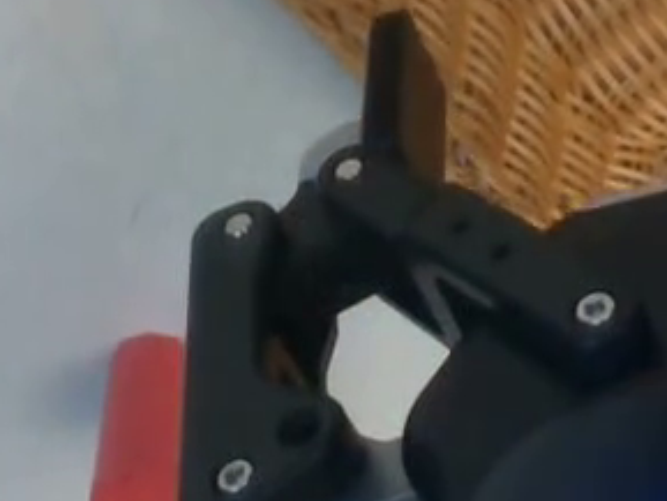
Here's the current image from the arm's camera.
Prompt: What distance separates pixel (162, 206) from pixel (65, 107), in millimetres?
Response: about 46mm

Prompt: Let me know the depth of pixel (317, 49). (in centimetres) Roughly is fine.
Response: about 42cm

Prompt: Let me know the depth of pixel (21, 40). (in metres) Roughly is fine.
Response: about 0.41m

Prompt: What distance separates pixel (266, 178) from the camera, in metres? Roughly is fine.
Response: about 0.45m

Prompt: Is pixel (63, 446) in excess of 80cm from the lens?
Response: no

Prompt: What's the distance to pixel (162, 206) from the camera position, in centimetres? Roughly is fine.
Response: about 45cm

